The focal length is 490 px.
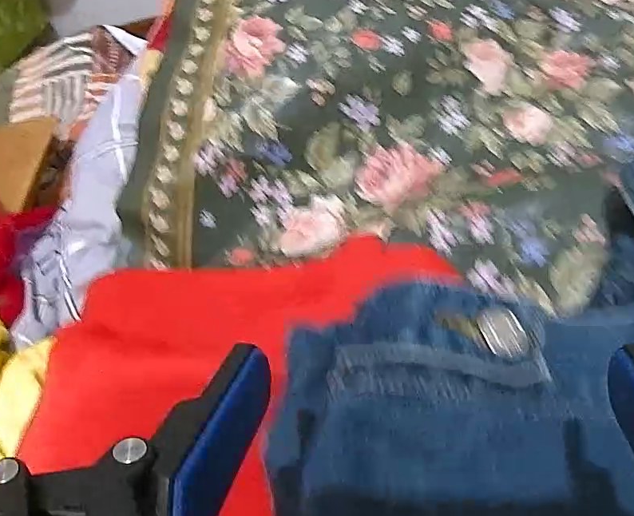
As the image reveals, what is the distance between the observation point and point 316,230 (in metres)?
0.35

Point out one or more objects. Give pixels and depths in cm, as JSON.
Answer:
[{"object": "red garment", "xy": [157, 345], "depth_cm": 21.3}, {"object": "dark floral bedspread", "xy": [437, 65], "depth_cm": 35.9}, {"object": "jeans", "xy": [596, 424], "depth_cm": 13.8}, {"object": "metal button", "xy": [505, 333], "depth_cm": 15.4}]

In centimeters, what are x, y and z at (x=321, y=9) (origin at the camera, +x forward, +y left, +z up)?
(36.1, 0.4, 19.7)

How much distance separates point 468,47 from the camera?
36.4 cm

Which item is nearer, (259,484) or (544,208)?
(259,484)

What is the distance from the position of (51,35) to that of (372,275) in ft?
5.27

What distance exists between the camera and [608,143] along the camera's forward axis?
29.4cm

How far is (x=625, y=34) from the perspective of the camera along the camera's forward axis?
1.075 ft

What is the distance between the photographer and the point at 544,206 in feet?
0.84

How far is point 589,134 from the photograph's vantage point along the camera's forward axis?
0.31 meters

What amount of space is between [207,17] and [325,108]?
0.453ft

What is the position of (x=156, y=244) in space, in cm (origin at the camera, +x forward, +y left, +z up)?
(34.9, 12.0, 0.8)

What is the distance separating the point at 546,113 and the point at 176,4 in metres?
0.34

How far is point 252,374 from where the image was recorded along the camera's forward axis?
0.346ft

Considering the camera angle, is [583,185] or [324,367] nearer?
[324,367]

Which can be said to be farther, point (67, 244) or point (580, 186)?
point (67, 244)

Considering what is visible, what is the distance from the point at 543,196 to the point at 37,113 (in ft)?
2.60

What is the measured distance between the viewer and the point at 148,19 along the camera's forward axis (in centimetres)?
69.5
